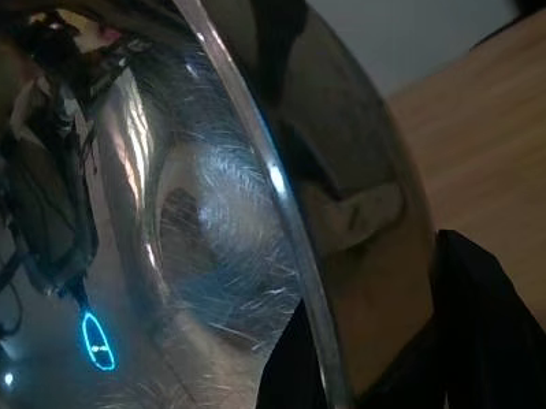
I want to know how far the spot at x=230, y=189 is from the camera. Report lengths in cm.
13 cm from the camera.
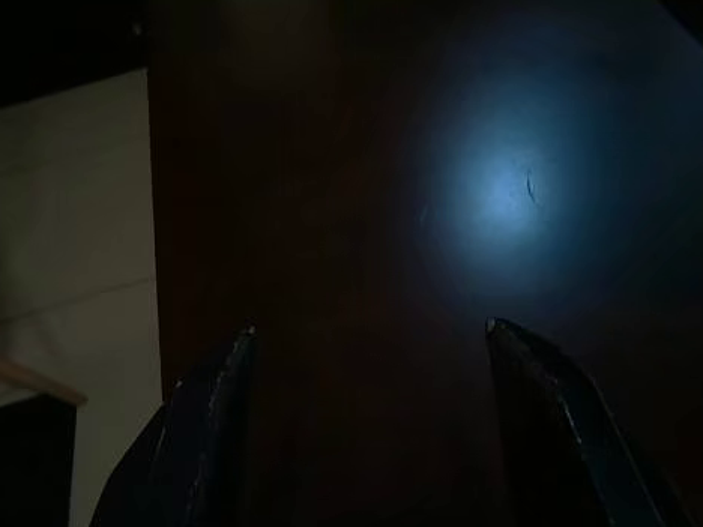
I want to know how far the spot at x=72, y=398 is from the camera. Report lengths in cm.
90 cm from the camera.
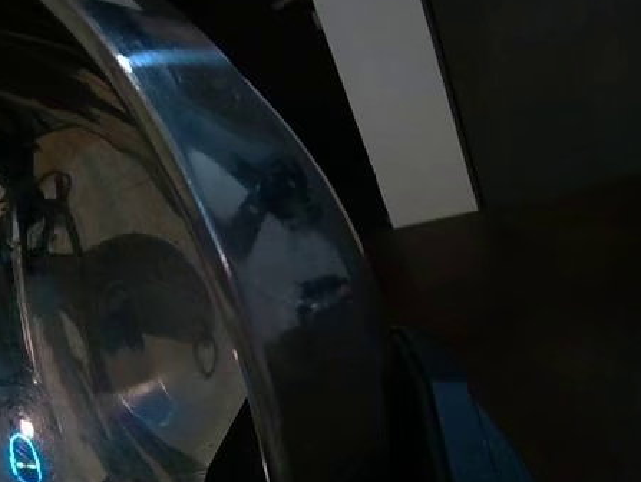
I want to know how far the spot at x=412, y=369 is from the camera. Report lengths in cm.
8 cm from the camera.
